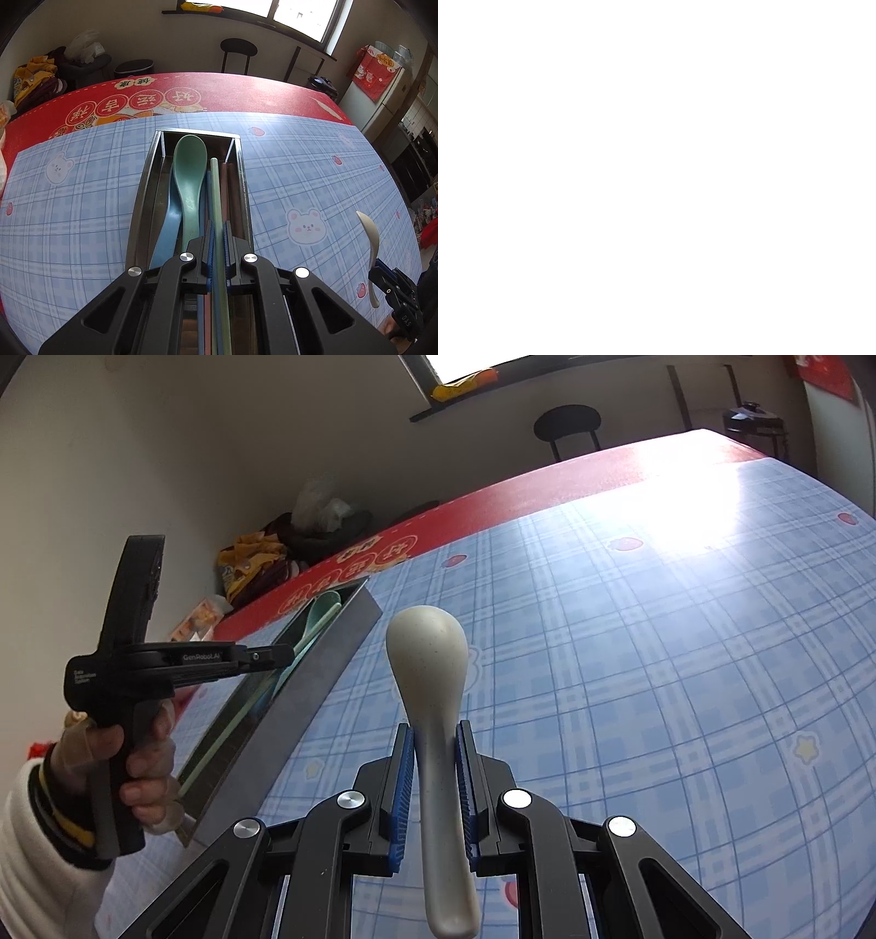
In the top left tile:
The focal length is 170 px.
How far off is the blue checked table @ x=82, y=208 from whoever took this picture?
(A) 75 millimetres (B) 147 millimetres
(B)
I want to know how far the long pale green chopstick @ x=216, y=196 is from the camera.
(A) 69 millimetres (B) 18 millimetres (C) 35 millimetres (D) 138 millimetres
(D)
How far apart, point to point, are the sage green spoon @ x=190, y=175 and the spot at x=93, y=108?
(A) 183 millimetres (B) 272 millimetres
(B)
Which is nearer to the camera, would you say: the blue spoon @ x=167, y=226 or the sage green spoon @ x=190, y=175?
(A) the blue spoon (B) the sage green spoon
(A)
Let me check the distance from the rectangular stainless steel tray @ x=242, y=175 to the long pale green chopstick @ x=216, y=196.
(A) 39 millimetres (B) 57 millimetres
(A)
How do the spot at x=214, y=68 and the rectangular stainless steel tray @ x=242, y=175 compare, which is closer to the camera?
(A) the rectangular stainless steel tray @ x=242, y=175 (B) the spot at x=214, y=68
(A)
